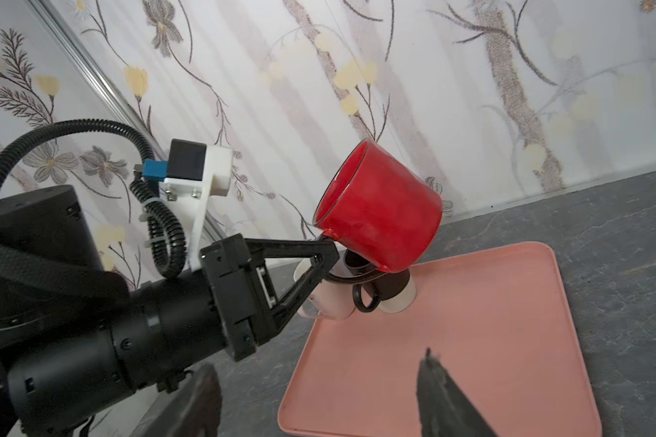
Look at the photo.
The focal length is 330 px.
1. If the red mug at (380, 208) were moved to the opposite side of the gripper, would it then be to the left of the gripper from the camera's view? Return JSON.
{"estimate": "yes"}
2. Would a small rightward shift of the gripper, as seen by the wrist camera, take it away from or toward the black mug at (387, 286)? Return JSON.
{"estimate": "toward"}
